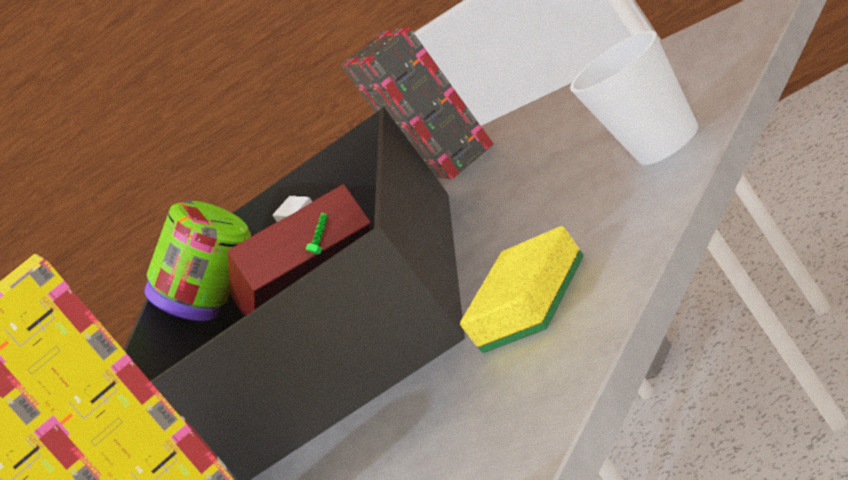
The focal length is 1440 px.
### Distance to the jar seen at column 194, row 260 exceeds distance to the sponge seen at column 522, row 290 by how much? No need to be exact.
approx. 1 ft

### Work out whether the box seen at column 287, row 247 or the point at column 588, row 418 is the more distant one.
the box seen at column 287, row 247

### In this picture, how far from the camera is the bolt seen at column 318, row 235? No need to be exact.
approx. 5 ft

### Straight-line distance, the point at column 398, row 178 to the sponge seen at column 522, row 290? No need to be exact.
approx. 1 ft

